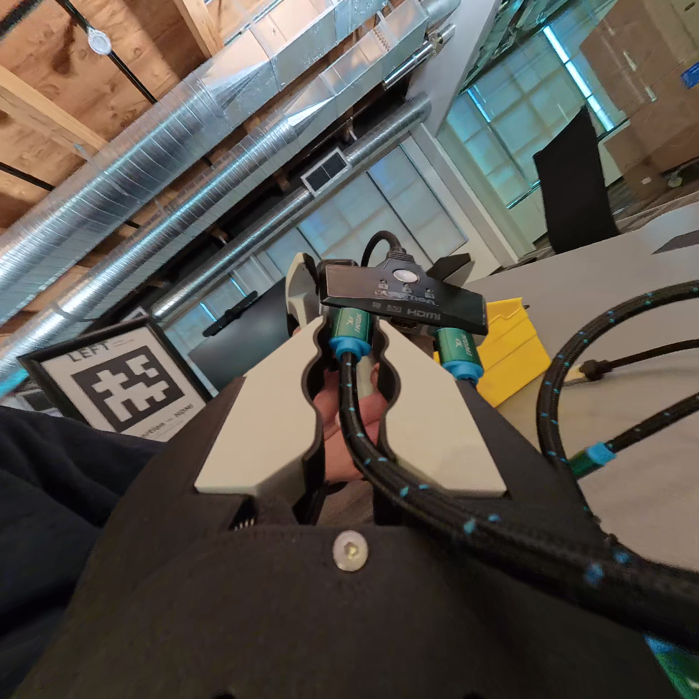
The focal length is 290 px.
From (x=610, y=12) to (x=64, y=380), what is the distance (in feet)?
14.675

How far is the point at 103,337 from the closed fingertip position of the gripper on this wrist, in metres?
0.739

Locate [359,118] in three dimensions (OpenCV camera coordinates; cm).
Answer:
(15.9, -353.4, 448.6)

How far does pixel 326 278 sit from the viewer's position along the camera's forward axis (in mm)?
152

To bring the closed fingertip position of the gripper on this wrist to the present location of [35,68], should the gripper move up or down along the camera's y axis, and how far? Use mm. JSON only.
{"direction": "up", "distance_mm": 1831}

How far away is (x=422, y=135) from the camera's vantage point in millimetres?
4735

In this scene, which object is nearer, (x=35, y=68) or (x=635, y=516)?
(x=635, y=516)

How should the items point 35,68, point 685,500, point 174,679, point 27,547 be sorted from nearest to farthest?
point 174,679 → point 685,500 → point 27,547 → point 35,68

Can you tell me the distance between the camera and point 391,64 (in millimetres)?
3082

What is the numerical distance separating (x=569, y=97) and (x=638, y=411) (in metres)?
6.591

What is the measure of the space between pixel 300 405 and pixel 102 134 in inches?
147.53

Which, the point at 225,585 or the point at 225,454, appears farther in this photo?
the point at 225,454

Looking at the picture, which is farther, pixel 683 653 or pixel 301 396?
pixel 683 653

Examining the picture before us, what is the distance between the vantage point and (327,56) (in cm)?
303.3

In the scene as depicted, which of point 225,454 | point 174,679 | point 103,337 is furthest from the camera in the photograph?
point 103,337

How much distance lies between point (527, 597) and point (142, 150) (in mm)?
3156

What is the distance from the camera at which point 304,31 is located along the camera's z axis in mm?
2217

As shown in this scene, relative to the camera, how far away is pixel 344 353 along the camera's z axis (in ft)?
0.413

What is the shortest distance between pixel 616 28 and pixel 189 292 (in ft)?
18.092

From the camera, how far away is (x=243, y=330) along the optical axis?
3.894 m

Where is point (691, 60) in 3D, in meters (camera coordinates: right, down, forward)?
(2.641, -2.230, 2.266)

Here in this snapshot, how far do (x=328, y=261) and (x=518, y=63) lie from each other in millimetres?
6725

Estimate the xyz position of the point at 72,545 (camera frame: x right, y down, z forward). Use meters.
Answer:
(-0.224, 0.159, 0.237)

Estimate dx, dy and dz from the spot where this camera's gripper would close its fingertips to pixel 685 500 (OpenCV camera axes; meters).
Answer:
(0.203, 0.106, 0.025)

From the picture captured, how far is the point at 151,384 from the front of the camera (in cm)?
67.4

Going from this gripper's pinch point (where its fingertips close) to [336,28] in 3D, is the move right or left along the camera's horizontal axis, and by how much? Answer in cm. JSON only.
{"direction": "left", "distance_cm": 10.8}

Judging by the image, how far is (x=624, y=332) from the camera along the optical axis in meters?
0.352
